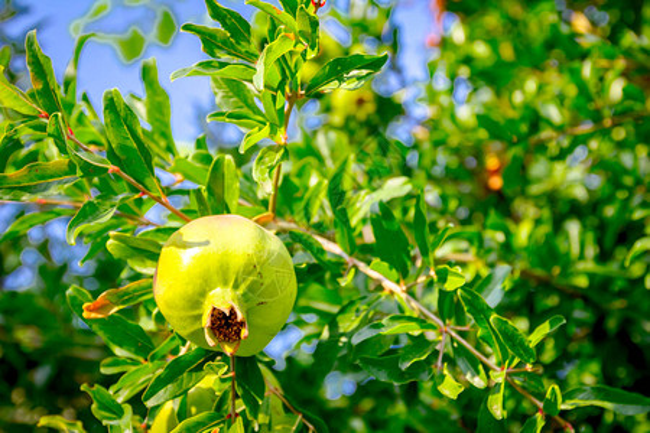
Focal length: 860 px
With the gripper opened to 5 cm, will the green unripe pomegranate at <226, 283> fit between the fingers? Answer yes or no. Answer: no
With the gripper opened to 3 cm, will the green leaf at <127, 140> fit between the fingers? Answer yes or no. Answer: yes
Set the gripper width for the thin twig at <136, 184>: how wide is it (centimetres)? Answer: 0.3
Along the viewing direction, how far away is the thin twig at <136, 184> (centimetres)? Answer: 46.5
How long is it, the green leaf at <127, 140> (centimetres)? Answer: 5.8
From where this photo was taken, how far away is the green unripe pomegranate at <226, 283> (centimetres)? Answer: 40.5
